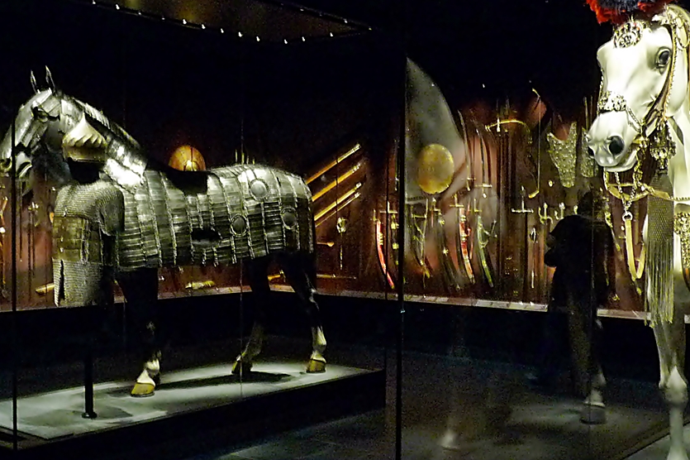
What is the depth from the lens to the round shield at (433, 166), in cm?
302.0
